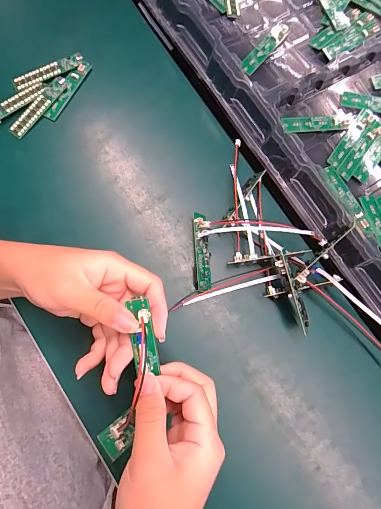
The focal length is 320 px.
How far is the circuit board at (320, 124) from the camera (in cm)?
35.3
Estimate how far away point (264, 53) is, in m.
0.37
